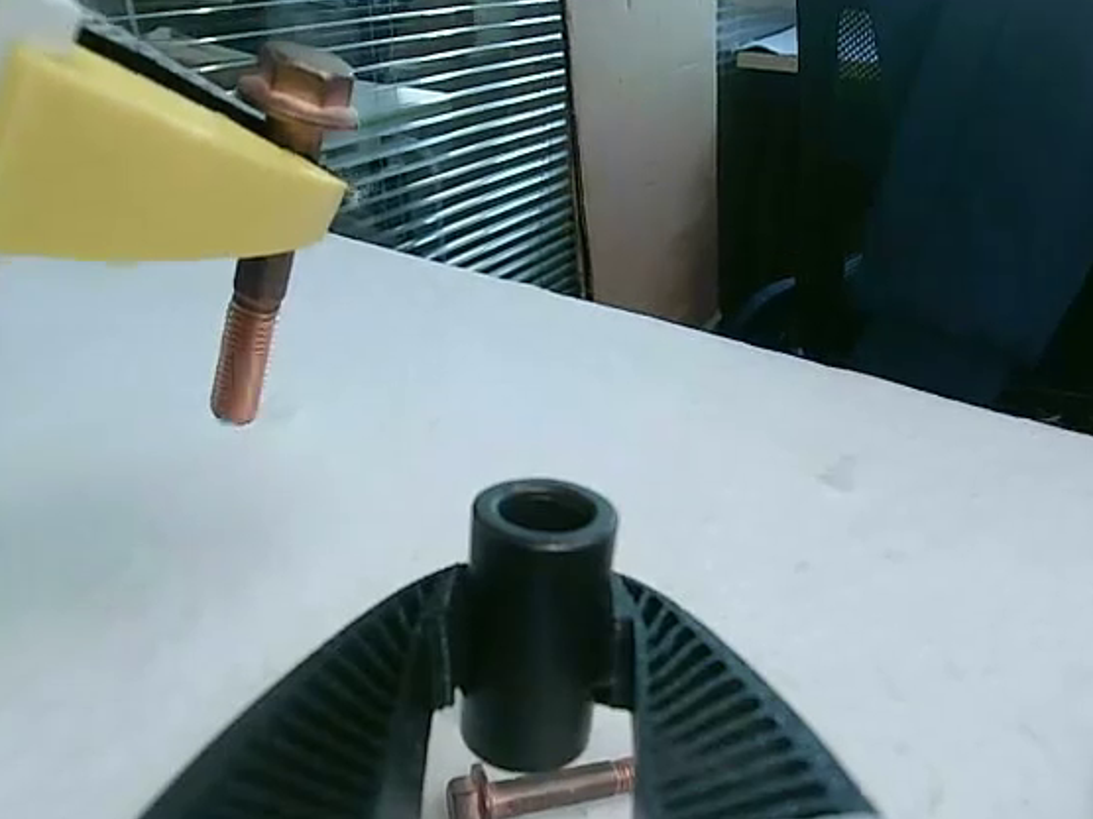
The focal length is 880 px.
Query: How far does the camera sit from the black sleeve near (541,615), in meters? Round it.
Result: I'd say 0.12 m.
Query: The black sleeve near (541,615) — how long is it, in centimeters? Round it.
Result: Best guess, 4 cm.
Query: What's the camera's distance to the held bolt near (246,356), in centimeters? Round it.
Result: 17 cm from the camera.
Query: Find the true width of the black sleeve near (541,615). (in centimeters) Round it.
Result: My estimate is 2 cm.
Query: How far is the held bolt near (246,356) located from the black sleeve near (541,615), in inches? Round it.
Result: Around 4 in.
